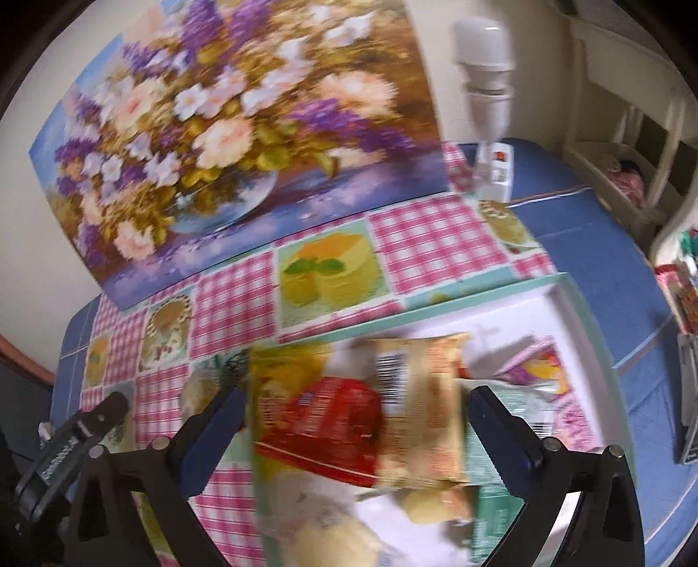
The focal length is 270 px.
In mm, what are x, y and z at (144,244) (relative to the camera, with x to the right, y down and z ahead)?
(-302, -92, 293)

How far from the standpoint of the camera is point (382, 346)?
16.3 centimetres

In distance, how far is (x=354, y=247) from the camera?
0.290 metres

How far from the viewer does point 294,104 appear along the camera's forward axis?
218 mm

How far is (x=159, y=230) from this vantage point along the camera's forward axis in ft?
0.938

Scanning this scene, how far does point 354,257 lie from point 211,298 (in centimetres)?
19.0

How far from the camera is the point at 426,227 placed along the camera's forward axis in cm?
28.1

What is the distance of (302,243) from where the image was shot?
0.314 metres

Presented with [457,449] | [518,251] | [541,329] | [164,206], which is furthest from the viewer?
[164,206]

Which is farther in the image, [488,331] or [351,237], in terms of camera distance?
[351,237]

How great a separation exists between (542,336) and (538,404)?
98mm

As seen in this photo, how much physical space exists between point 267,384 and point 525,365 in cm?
18.6

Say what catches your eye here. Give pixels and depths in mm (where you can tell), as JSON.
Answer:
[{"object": "box", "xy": [567, 301], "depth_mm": 186}, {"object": "tan packet", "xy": [423, 401], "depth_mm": 133}, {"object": "red packet", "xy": [332, 423], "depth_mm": 133}, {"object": "green packet", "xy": [493, 480], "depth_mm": 118}, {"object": "white lamp", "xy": [484, 87]}]

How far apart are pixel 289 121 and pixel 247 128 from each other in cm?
4.7

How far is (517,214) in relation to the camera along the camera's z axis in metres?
0.261

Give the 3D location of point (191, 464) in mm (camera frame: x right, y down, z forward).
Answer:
(-49, 48, 60)

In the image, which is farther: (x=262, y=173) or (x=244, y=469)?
(x=262, y=173)

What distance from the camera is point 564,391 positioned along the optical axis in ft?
0.437
